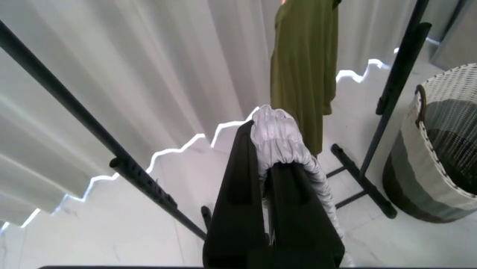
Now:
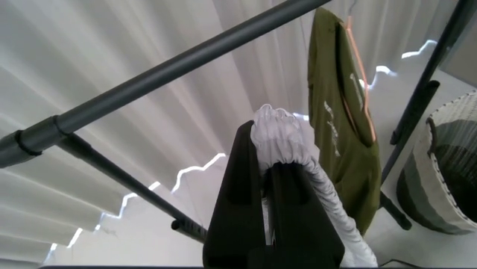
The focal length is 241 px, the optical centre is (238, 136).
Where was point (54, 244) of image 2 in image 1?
[6, 223]
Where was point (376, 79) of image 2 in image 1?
[367, 71]
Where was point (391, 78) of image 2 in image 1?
[383, 71]
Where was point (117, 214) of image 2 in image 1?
[81, 196]
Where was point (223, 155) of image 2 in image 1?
[203, 135]
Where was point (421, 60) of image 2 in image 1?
hidden
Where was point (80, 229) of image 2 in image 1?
[37, 210]
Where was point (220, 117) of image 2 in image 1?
[200, 92]
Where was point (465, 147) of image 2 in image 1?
[455, 132]
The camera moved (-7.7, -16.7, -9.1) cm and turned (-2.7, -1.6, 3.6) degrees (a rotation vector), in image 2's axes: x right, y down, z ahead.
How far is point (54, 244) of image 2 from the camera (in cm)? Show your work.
Match in image 1: (6, 223)
Lens distortion: small
Without the rotation = (6, 223) rotated by (2.7, 1.6, -3.6) degrees = (28, 222)
Parallax in x = 28 - 54 = -26 px
Pixels from centre = 28 - 238 = -210 px
Depth = (focal length * move right - pixels from centre * move ahead) / parallax = (241 * (-7.7) - (-210) * (-9.1)) / (-26) = (-1855.7 - 1911) / (-26) = -3766.7 / (-26) = 144.9 cm
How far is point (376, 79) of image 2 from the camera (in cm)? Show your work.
Match in image 1: (367, 71)
Lens distortion: small
Without the rotation = (367, 71) rotated by (2.7, 1.6, -3.6) degrees = (373, 49)
Parallax in y = 49 - 79 = -30 px
Pixels from centre = 49 - 136 = -87 px
Depth = (focal length * move down - pixels from centre * move ahead) / parallax = (241 * (-16.7) - (-87) * (-9.1)) / (-30) = (-4024.7 - 791.7) / (-30) = -4816.4 / (-30) = 160.5 cm
